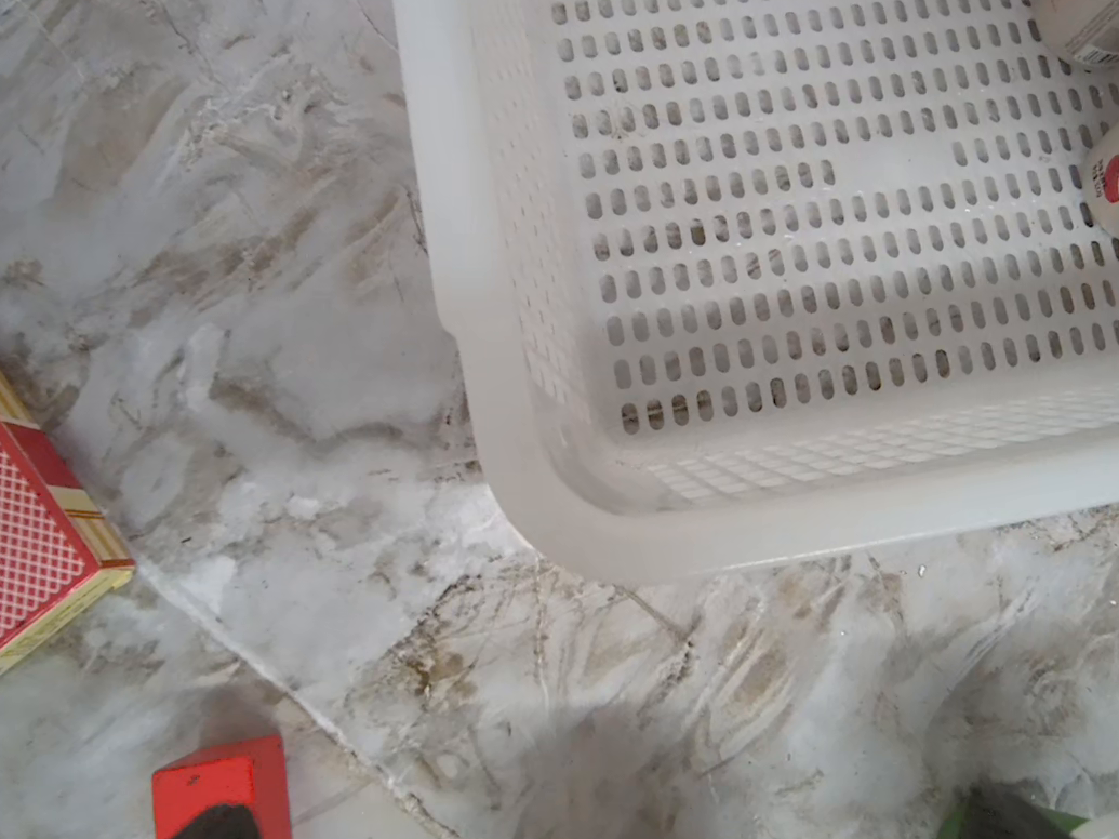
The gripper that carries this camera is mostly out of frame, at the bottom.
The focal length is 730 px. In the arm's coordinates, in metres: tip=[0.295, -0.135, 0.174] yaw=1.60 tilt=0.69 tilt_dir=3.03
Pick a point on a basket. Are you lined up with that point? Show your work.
Basket: pixel (809, 331)
Spot straight below the gripper: (565, 679)
Gap right in the image ≈ 0.089 m
Gap up in the image ≈ 0.116 m
Image right, in the arm's axes = (cos(yaw), sin(yaw)) = (cos(1.60), sin(1.60)) = (-0.029, 1.000)
Image up, in the arm's axes = (-sin(yaw), cos(yaw)) = (-1.000, -0.029)
Move = gap right × image right + gap up × image up = 0.089 × (-0.029, 1.000) + 0.116 × (-1.000, -0.029) = (-0.119, 0.086) m
New position = tip + move = (0.295, -0.135) + (-0.119, 0.086) = (0.176, -0.049) m
Distance to move = √((-0.119)² + 0.086²) = 0.147 m
Lined up (within 0.02 m)? 0.147 ≥ 0.02, so no
